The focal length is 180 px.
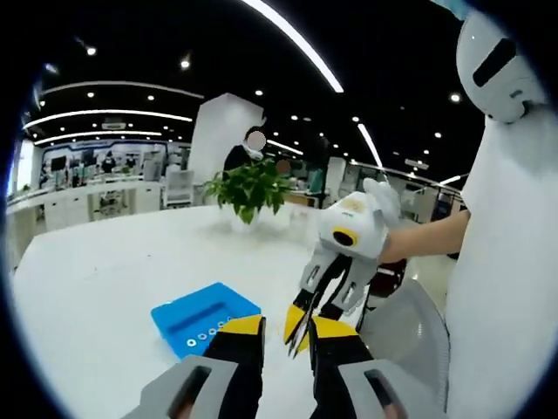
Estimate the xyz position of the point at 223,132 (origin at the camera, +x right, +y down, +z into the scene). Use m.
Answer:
(-1.123, -1.623, 2.716)

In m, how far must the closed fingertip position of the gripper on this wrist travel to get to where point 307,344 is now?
0.090

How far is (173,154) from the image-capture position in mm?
3975

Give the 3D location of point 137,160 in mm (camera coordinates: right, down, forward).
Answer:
(-3957, -1739, 3338)

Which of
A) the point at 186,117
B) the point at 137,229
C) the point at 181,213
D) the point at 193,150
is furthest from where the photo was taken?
the point at 186,117

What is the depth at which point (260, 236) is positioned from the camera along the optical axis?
809mm

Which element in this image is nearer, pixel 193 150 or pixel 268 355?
pixel 268 355

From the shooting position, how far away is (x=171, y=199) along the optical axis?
2.379 metres

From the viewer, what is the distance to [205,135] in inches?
113.16

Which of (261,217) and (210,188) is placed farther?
(261,217)

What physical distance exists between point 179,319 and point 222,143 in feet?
10.225

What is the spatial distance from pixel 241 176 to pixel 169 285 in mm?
516

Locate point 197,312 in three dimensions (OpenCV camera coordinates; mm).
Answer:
(-180, 167, 302)

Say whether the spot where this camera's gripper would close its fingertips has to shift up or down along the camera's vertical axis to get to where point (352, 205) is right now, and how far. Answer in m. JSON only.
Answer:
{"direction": "up", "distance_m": 0.079}

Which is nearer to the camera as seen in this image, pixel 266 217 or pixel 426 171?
pixel 266 217

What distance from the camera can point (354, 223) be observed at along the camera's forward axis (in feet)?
0.524

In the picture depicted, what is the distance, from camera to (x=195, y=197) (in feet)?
8.907

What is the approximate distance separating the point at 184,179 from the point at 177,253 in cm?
248.0

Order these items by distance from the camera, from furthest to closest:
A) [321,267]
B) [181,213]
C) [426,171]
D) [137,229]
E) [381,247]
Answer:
[426,171]
[181,213]
[137,229]
[321,267]
[381,247]

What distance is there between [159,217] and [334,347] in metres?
1.049

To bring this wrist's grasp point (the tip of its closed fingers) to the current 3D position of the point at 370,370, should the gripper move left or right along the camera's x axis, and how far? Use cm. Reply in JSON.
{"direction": "right", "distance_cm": 2.7}

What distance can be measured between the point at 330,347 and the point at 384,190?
0.482 ft

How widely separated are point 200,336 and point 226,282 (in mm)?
194

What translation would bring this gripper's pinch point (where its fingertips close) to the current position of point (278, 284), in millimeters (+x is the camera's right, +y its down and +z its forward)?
(-32, 97, 367)

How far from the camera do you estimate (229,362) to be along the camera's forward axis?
0.057 meters

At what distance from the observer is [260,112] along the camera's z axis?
3.154 m

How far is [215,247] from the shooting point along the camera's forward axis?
0.626 m
